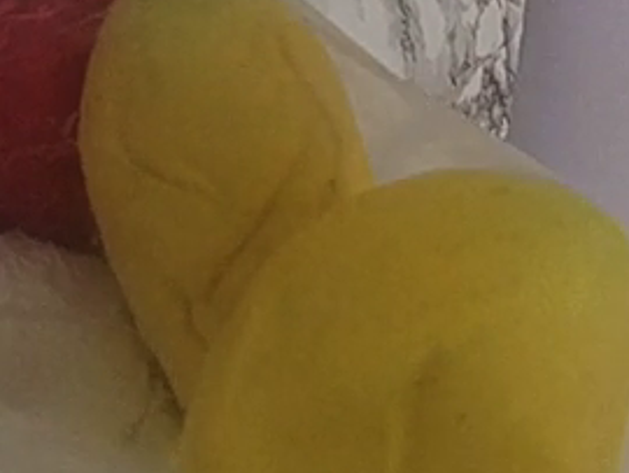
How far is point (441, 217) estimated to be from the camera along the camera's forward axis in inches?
3.30

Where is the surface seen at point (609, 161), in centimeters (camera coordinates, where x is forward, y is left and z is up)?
(57.8, -22.8, 5.5)

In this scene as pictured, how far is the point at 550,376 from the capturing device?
0.258 feet

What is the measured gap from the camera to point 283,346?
8.4cm

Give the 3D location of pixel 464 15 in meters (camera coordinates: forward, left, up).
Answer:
(0.461, -0.092, 0.135)

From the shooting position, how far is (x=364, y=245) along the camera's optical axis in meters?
0.085

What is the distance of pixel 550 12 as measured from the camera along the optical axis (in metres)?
0.583

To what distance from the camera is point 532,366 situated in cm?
7.8

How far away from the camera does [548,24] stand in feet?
1.920

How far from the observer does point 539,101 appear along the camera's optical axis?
1.958 ft

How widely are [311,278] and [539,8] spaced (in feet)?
1.848

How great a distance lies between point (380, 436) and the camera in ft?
0.258

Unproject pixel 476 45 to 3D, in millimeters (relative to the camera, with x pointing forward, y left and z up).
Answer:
(486, -104, 122)
